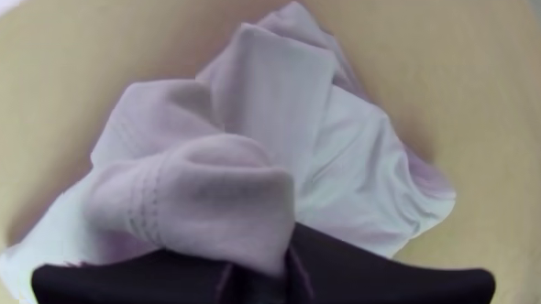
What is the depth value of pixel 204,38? 24.5 centimetres
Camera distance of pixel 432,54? 30.6 centimetres
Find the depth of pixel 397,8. 30.2 centimetres
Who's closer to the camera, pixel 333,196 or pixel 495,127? Pixel 333,196
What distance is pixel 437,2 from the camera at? 32.3 centimetres
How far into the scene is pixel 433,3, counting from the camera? 32.0 centimetres
